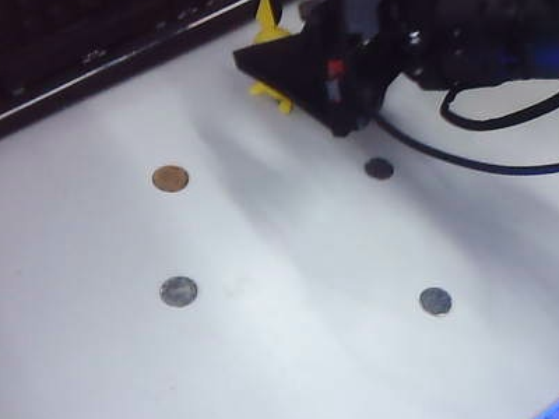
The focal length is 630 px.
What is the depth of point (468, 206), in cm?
40.0
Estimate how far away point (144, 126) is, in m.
0.396
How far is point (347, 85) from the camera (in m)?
0.292
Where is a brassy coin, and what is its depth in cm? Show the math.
Pixel: (171, 178)
Edges: (151, 178), (189, 178)
Size in pixels = 189 - 151 = 38 px
Real size ≈ 2.1 cm
Depth = focal length × real size / size in pixels = 630 × 2.1 / 38 = 34.8 cm
